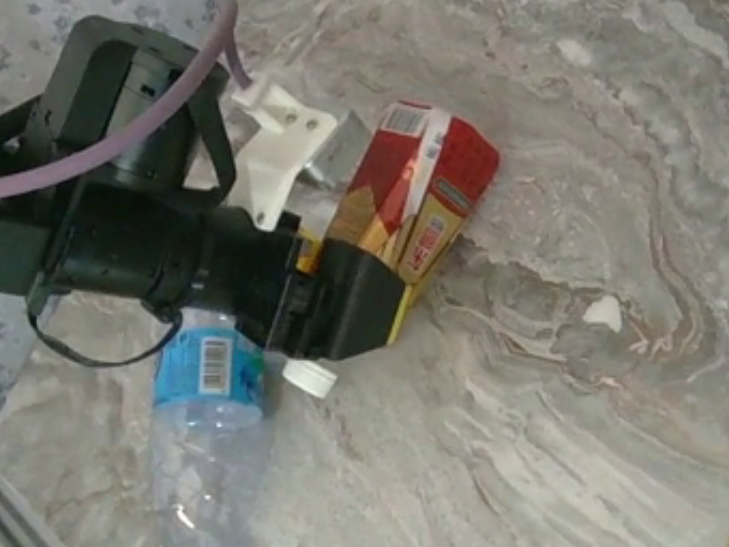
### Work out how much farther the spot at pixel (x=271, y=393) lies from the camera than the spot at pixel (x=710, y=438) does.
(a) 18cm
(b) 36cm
a

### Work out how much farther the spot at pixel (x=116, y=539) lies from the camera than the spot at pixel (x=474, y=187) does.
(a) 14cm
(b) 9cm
b

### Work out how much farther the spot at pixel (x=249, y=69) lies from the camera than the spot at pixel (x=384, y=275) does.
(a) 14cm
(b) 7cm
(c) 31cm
c

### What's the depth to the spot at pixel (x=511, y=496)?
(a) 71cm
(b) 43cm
b

